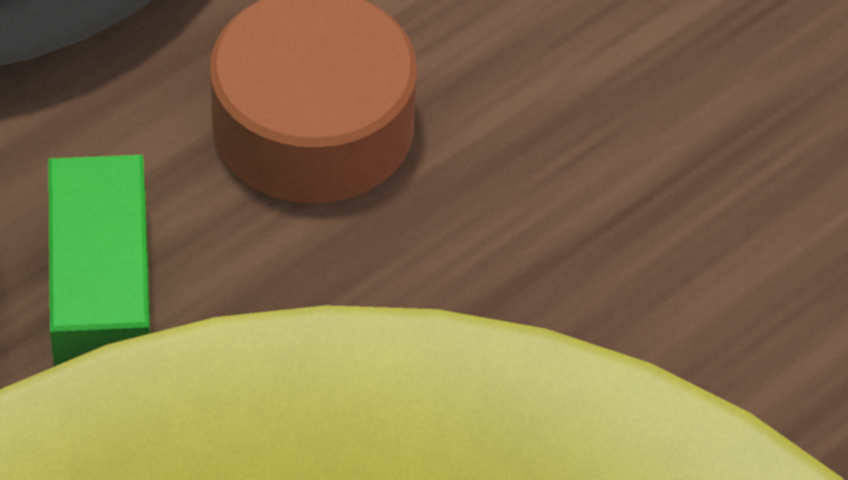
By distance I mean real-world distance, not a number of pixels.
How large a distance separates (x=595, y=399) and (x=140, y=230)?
102 millimetres

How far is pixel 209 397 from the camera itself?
2.069ft

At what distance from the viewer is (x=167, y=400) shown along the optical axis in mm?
629

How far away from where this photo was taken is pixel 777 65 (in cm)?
71.4

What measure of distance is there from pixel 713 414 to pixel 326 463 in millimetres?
77

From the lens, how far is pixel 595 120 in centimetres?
70.2

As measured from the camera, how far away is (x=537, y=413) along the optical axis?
63.2 centimetres

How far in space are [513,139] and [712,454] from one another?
0.105m

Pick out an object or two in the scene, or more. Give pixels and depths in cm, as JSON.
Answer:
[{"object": "block", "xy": [97, 253], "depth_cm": 65.1}]

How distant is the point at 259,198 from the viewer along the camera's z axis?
0.686 metres

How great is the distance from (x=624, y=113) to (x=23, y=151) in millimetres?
133

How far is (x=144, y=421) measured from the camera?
0.627 metres

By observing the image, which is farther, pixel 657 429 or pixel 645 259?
pixel 645 259

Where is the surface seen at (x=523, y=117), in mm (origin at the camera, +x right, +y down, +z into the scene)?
(22, -27, 702)

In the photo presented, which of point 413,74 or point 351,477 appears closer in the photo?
point 351,477

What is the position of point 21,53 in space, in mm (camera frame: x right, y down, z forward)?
(-87, -41, 688)

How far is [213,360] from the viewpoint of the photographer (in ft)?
2.075
